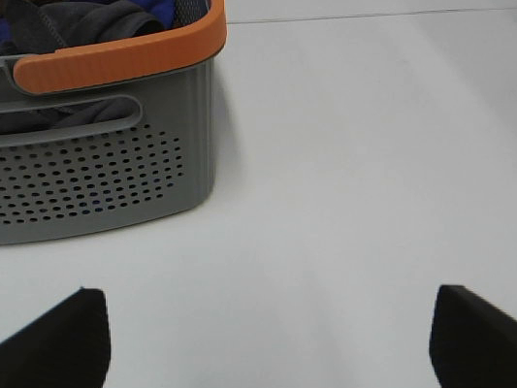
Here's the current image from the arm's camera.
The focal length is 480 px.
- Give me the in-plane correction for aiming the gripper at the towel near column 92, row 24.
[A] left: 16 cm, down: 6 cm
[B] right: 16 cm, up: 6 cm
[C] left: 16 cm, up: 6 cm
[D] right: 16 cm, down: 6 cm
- [C]
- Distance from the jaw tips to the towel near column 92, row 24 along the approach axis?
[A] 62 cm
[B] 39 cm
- [B]
